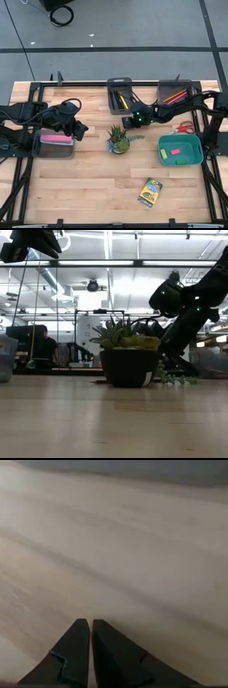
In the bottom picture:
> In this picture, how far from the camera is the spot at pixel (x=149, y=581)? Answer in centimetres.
About 10.8 centimetres.
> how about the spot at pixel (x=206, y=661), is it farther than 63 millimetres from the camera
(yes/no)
Yes.
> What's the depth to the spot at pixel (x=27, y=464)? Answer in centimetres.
About 13.6 centimetres.
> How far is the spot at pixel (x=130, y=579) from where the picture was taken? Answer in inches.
About 4.4 inches.
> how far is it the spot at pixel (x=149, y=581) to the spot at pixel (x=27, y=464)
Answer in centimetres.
About 8.9 centimetres.
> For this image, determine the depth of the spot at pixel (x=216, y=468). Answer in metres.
About 0.099 metres.
